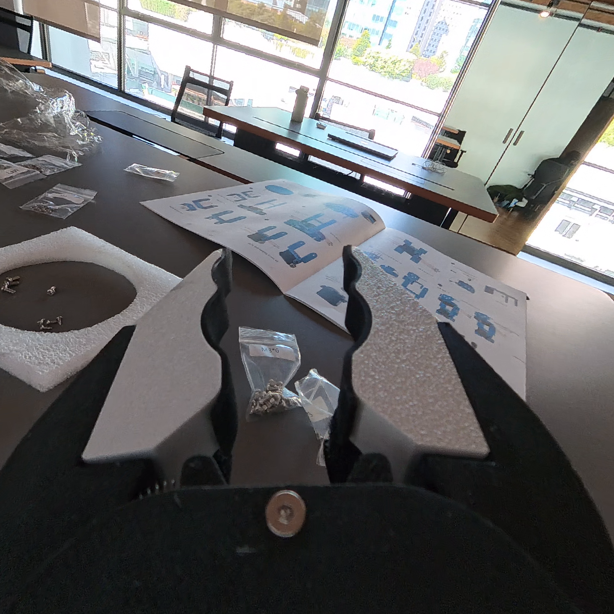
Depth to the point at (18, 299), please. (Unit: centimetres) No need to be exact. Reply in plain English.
From the lens, the point at (18, 299) is about 21cm away.
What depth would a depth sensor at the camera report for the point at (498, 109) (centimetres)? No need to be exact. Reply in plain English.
The estimated depth of the point at (498, 109) from the camera is 231cm.
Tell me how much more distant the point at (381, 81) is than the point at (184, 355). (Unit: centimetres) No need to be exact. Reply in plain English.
With the point at (184, 355) set to zero depth, the point at (381, 81) sits at 290cm.
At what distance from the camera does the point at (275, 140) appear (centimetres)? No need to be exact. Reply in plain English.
From the lens, the point at (275, 140) is about 128cm away.
